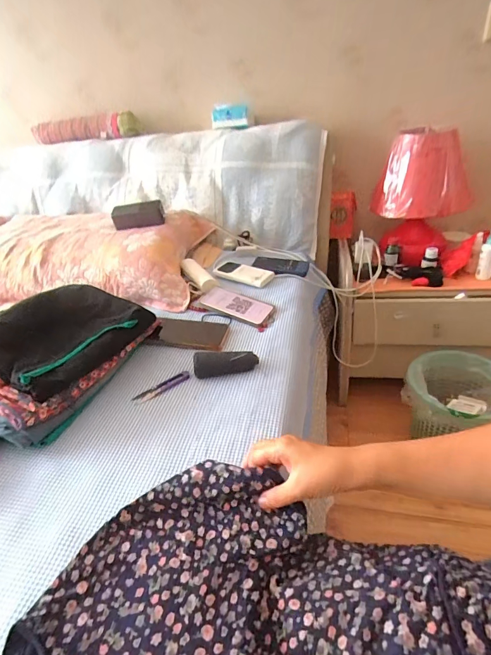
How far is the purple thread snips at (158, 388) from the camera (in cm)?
60.5
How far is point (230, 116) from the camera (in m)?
1.092
